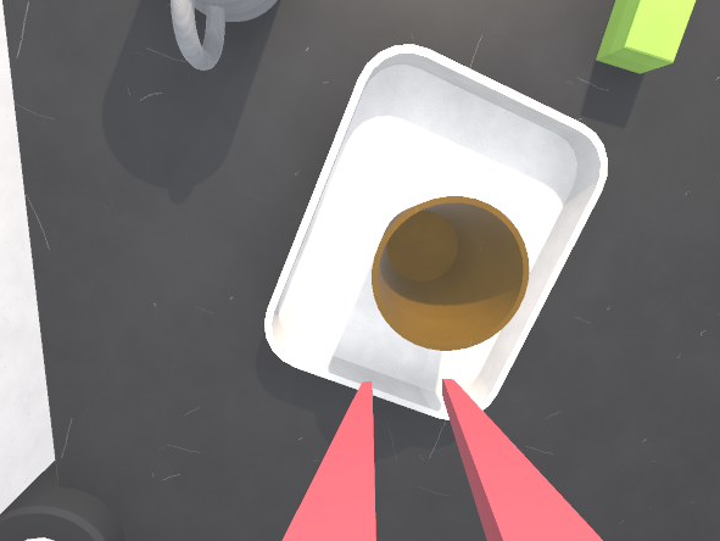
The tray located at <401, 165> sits 257 millimetres from the camera.
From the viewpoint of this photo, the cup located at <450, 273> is 267 millimetres away.
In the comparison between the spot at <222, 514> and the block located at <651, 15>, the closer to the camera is the block located at <651, 15>.
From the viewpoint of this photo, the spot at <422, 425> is 309 millimetres away.
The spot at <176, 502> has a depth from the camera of 318 millimetres.
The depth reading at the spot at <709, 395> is 310 millimetres.
